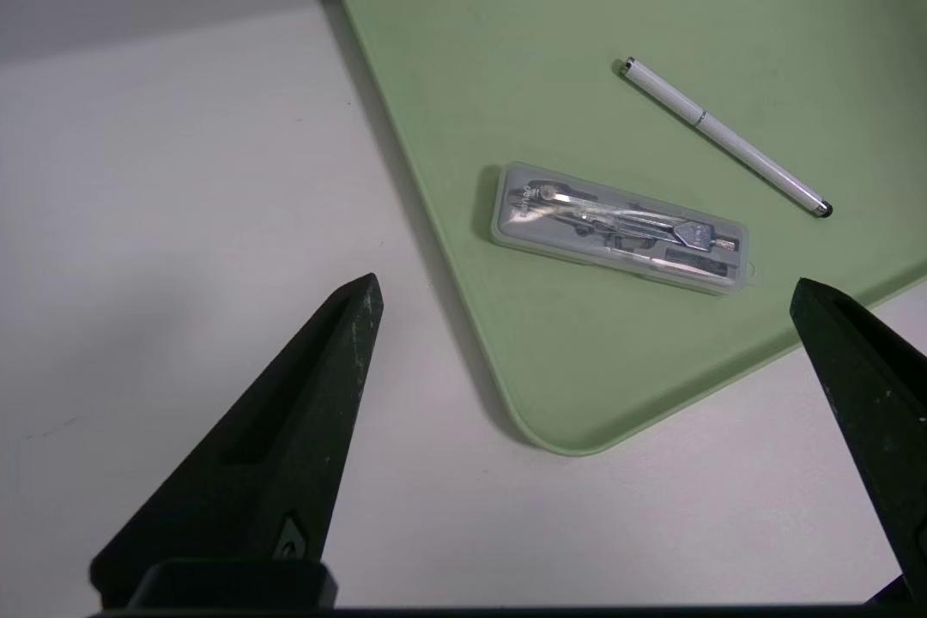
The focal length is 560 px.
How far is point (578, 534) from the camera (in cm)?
24.4
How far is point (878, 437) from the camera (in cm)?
9.2
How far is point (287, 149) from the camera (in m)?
0.225
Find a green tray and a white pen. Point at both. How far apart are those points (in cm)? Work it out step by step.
Green tray: at (857, 84), depth: about 32.4 cm
White pen: at (644, 78), depth: about 27.0 cm
Gap across the image: about 13.8 cm
Depth gap = 32.4 - 27.0 = 5.4 cm
Distance = sqrt(gap across the image^2 + depth gap^2) = sqrt(13.8^2 + 5.4^2) = 14.8 cm
